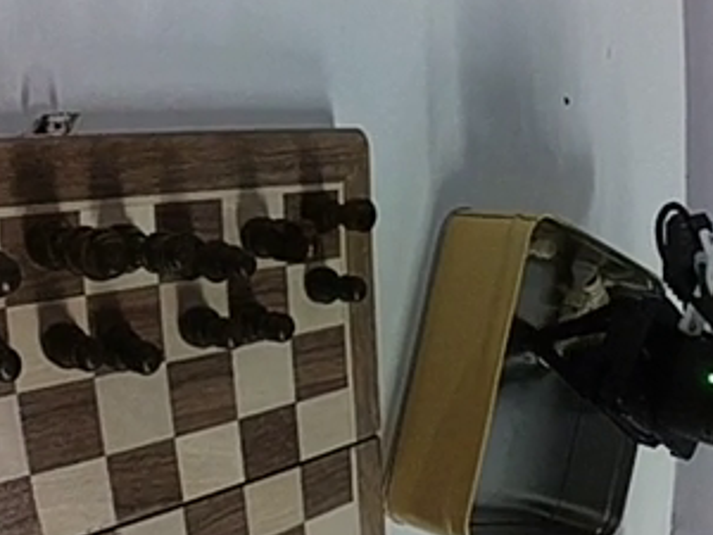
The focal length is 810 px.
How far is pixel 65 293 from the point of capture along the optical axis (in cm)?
27.3

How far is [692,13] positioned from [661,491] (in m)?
0.442

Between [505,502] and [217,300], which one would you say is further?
[505,502]

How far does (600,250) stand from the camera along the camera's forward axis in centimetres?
47.5

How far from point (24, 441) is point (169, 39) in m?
0.167

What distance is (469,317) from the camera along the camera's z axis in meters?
0.418

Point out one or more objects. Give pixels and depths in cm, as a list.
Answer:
- board [198, 148]: 30.7 cm

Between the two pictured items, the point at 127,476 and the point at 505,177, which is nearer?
the point at 127,476

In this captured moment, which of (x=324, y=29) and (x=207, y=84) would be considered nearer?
(x=207, y=84)

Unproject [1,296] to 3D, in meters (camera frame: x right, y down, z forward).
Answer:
(-0.117, 0.010, 0.251)

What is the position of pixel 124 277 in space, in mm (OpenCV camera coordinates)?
(-85, 4, 288)

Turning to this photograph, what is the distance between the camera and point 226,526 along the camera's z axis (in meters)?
0.327

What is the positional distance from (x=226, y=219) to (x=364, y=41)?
131mm

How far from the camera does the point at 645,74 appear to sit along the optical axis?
1.977 feet

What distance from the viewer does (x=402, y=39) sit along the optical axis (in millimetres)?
410

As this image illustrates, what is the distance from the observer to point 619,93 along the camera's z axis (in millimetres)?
575

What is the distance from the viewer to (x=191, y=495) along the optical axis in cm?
31.4

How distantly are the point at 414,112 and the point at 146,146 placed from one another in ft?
0.570
